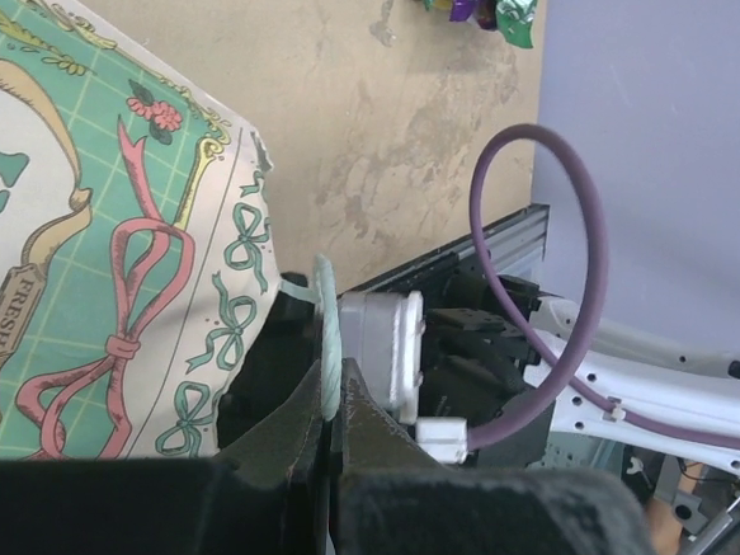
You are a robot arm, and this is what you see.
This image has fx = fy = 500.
Q1. Depth estimate for the point at column 668, row 509, please.
A1. 834 millimeters

Q2. I'd like the distance from the camera to the point at column 416, row 484.
A2. 32 millimeters

Q3. How far is the point at column 668, row 509 located from the point at column 491, row 205?
A3. 613 millimeters

Q4. Distance of the point at column 491, row 205 from the lens?
A4. 713 millimeters

